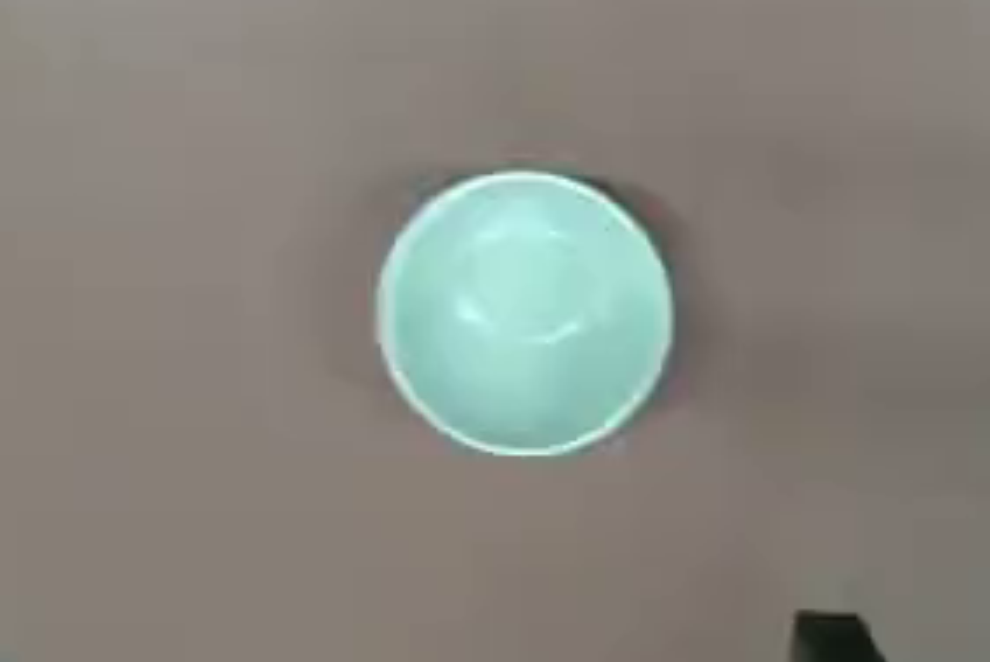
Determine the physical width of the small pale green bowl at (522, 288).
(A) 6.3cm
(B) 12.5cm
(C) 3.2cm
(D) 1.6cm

B

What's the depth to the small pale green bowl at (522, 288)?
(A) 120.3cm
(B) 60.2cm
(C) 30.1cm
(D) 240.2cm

B

